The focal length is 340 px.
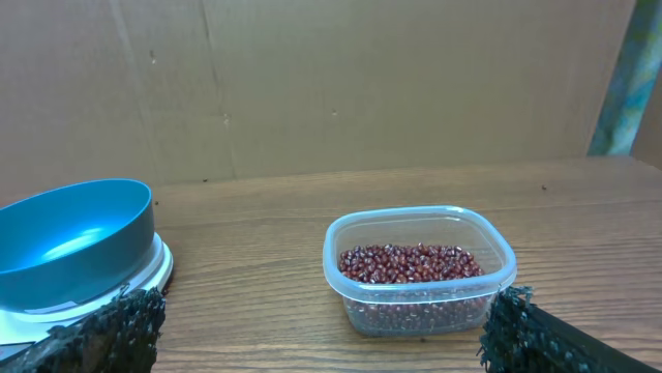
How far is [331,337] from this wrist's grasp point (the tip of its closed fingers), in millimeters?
230

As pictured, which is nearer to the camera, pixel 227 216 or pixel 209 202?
pixel 227 216

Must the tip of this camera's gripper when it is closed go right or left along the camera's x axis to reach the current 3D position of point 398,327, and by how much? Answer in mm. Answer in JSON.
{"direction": "right", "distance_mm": 60}

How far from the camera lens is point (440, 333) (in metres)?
0.29

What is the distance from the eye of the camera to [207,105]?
1.897 feet

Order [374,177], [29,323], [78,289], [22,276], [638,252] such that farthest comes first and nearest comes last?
1. [374,177]
2. [638,252]
3. [29,323]
4. [78,289]
5. [22,276]

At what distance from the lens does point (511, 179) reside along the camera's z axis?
554 millimetres

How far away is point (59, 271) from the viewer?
0.887ft

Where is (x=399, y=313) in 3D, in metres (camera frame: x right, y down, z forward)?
(0.057, 0.103, 0.268)

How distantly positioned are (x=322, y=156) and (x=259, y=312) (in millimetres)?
343

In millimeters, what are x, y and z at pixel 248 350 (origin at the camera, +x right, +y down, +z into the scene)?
(-70, 146, 295)

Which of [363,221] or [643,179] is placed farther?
[643,179]

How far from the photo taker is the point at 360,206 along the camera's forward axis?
1.666ft

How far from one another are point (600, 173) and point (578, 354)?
0.64 m

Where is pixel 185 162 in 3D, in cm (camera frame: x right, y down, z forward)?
(-26.6, -4.2, 62.6)

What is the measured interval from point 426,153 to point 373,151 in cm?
9.8

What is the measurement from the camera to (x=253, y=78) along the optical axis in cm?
55.9

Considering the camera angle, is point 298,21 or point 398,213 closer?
point 398,213

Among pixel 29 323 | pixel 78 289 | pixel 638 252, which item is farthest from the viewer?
pixel 638 252

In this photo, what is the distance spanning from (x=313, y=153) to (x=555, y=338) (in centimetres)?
56.2

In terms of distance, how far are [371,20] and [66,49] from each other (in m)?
0.49

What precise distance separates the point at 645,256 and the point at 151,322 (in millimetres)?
483

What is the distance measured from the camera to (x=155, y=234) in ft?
1.29

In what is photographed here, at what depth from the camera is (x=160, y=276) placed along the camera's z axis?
14.16 inches

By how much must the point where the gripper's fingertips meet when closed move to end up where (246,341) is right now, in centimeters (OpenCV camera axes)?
(-7.4, 10.8, 20.9)

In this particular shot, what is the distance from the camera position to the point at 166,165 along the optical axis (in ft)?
2.06

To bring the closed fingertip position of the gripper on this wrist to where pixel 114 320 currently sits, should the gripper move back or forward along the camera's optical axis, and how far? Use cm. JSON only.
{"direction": "back", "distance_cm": 2.1}
